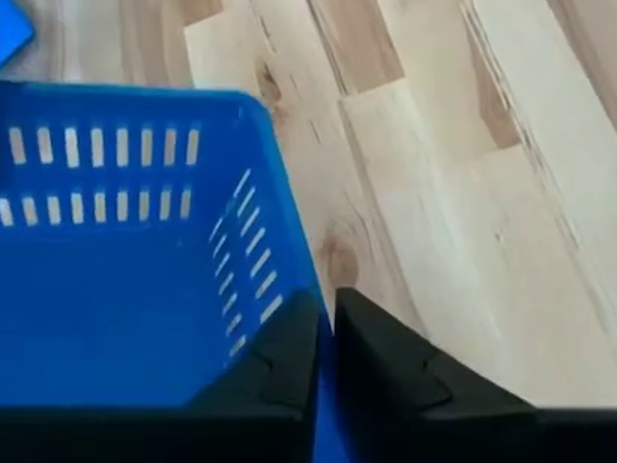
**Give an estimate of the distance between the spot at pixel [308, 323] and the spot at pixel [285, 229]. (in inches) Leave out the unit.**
2.0

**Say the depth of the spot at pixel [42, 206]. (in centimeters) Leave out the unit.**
16.1

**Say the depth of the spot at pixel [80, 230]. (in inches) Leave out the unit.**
6.8

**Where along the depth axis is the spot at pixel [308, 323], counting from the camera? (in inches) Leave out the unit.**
3.3

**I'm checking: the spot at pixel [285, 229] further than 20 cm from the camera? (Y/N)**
N

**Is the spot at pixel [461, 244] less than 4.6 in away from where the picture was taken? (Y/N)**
N

